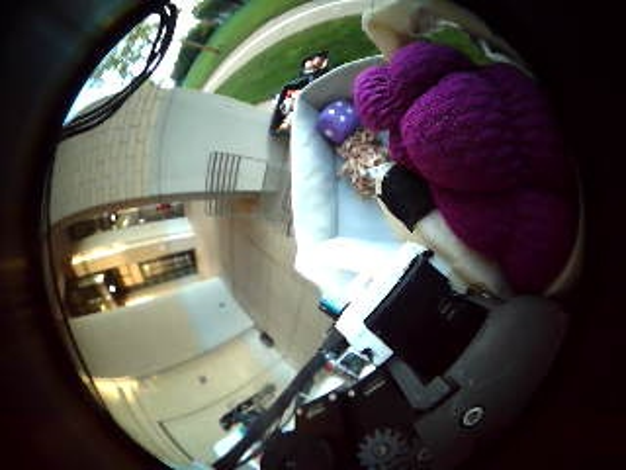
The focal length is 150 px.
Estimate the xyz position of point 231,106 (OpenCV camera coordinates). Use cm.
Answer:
(-65.7, -102.7, 88.4)

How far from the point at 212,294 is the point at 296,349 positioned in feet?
8.46

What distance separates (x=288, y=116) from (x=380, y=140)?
47.70 inches

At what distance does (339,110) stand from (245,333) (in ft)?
11.98

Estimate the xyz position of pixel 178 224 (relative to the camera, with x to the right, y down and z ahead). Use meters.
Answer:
(-5.389, -0.292, 4.725)

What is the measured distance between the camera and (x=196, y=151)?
841 millimetres

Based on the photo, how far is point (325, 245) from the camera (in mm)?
328

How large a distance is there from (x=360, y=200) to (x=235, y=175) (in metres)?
1.13

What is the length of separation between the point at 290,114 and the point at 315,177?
4.038 ft

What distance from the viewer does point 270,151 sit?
52.02 inches

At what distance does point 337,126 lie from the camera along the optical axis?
0.26 m

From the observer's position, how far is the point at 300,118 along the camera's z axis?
261mm

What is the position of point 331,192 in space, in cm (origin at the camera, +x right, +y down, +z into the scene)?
(4.9, -9.5, 35.8)

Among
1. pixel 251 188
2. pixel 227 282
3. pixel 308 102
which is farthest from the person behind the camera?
pixel 227 282

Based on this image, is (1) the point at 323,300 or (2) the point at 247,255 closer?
(1) the point at 323,300

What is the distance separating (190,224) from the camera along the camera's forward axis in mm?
5001

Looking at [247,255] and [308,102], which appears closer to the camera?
[308,102]

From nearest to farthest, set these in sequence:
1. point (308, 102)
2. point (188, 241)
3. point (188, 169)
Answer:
point (308, 102) → point (188, 169) → point (188, 241)

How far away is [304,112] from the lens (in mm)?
264

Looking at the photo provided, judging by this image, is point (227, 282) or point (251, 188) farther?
point (227, 282)

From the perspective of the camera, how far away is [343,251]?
0.918 ft

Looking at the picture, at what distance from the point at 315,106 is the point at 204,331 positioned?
378.2 centimetres

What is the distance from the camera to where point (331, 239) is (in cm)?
36.9
